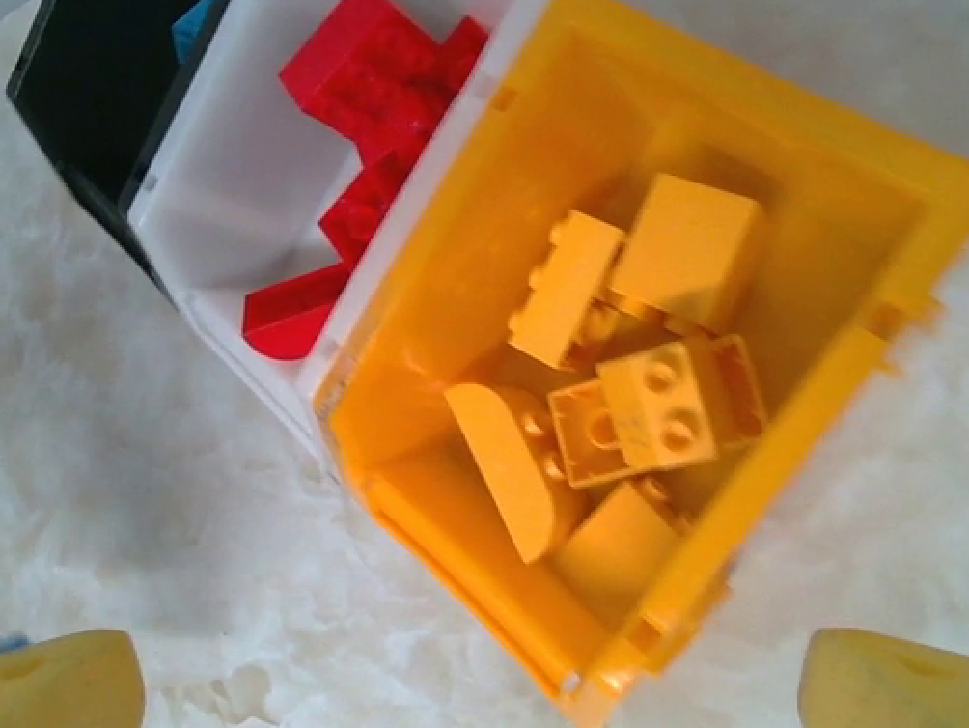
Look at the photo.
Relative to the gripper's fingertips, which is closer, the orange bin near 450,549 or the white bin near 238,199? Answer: The orange bin
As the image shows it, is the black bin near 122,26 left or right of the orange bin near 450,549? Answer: Left
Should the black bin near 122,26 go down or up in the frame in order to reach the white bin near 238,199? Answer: Down
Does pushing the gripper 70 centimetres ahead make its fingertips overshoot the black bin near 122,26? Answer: Yes
